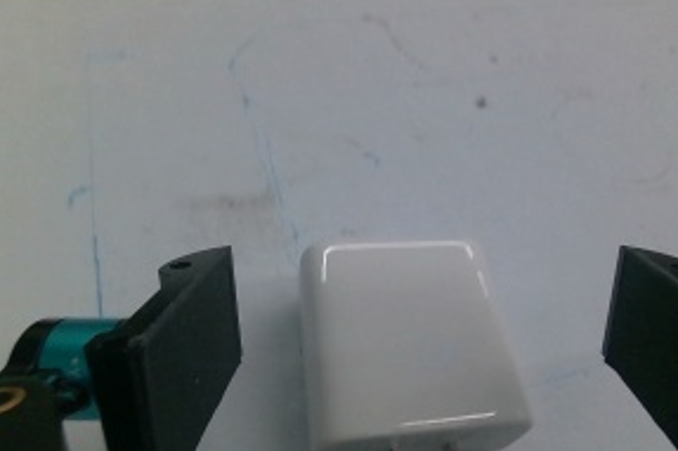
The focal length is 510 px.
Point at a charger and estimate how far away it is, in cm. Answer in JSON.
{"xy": [414, 390], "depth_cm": 10.5}
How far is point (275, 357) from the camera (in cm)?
13.4
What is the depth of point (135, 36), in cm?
20.0
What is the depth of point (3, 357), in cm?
12.4
